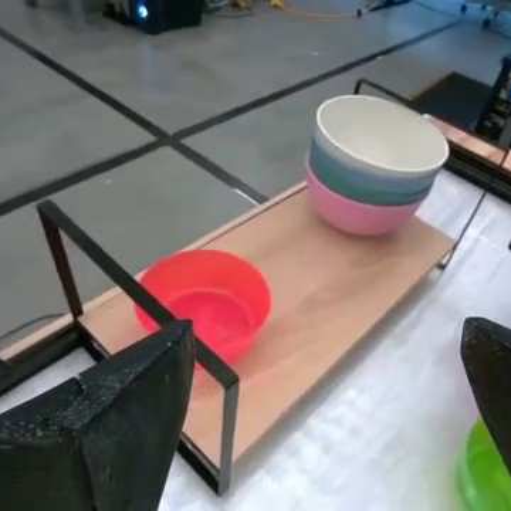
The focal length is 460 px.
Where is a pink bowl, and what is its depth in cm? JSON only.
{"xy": [361, 219], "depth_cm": 51.3}
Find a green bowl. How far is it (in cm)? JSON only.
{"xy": [484, 474], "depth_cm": 40.9}
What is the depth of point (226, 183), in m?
2.028
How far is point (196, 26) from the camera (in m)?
3.251
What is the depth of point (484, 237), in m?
0.686
